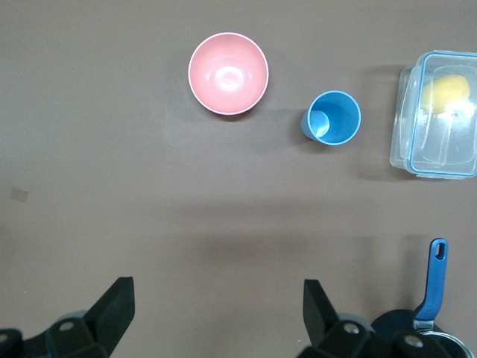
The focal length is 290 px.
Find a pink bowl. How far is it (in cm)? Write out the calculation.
Pixel: (227, 65)
Opposite edges: (228, 33), (228, 114)
Size in pixels = 114 - 33 = 81 px
Actual size ≈ 13.4 cm
Distance from the camera = focal length × actual size / size in pixels = 290 × 13.4 / 81 = 48.0 cm
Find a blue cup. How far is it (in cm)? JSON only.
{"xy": [332, 119], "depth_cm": 52.8}
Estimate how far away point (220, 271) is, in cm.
57.2
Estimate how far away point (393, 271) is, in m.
0.579
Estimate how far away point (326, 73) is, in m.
0.540
